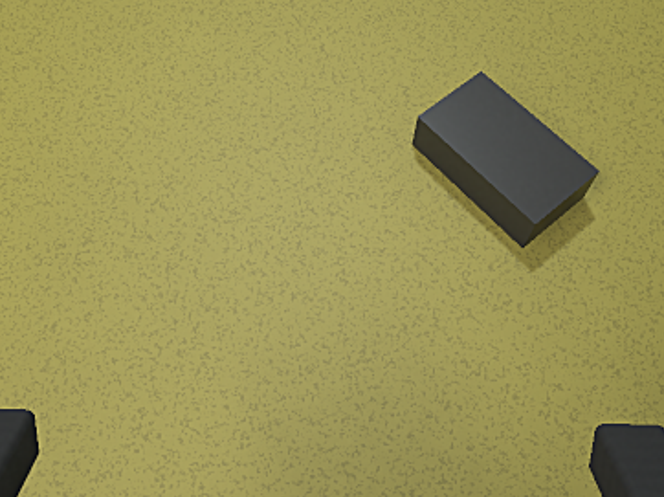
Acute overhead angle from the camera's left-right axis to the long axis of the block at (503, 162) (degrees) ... 50 deg
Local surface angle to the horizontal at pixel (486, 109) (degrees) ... 0 deg
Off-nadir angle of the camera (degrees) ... 26 deg
